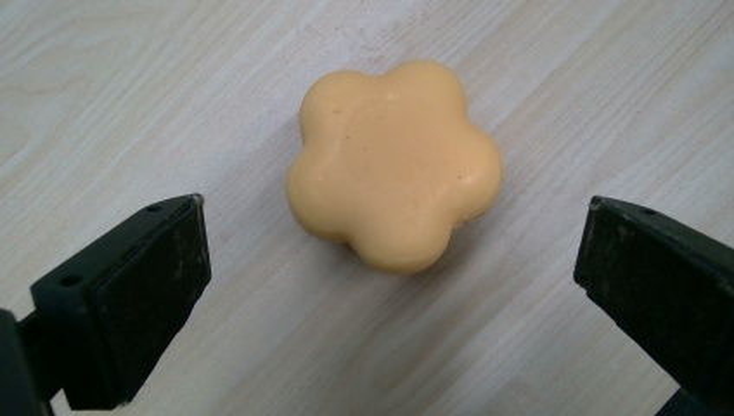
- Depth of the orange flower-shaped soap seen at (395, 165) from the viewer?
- ~4.0 inches
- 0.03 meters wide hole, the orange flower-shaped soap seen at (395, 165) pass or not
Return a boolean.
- false
